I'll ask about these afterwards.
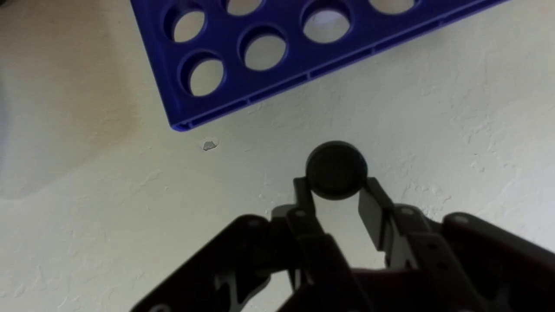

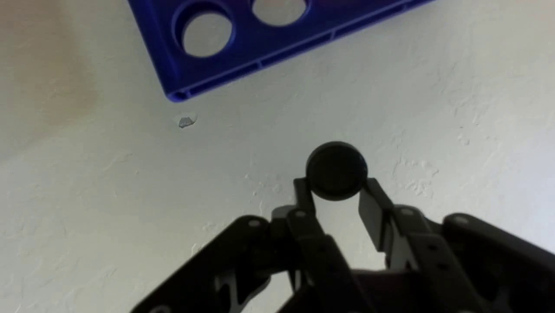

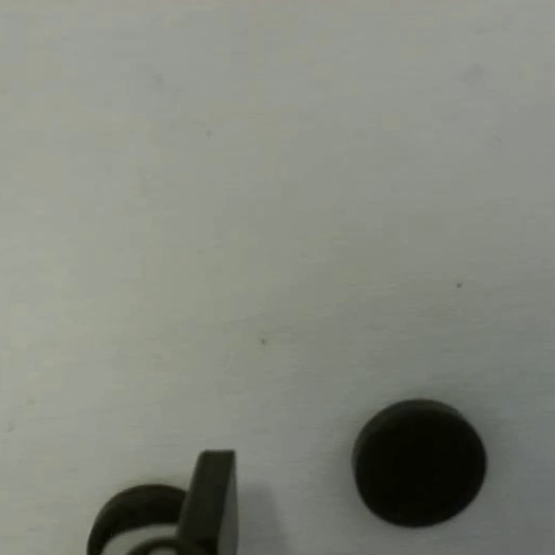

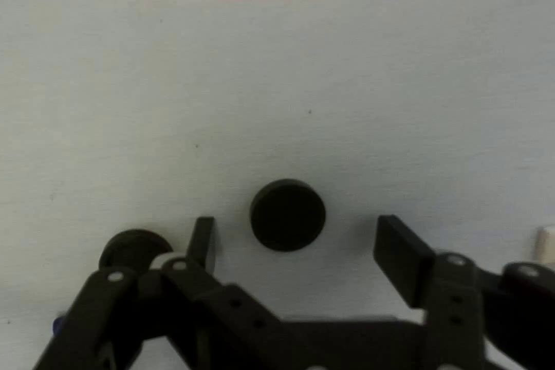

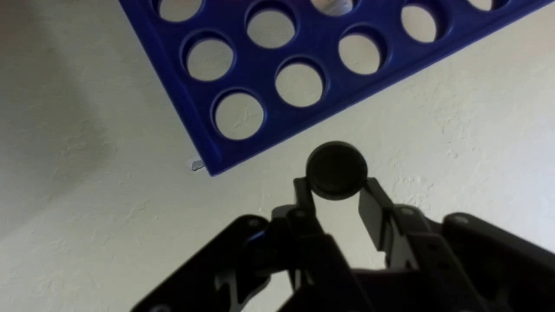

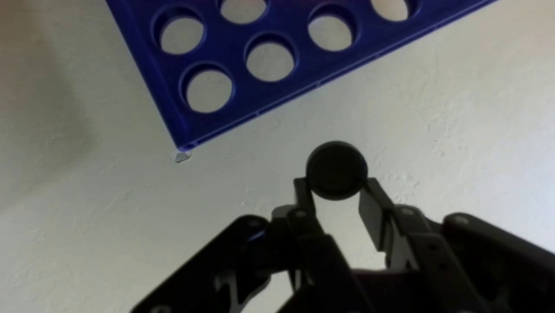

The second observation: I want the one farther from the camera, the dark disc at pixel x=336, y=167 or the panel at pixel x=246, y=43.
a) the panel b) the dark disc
b
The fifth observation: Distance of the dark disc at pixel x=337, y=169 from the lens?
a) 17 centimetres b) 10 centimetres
a
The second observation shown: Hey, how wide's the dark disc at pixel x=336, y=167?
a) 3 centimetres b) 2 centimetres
a
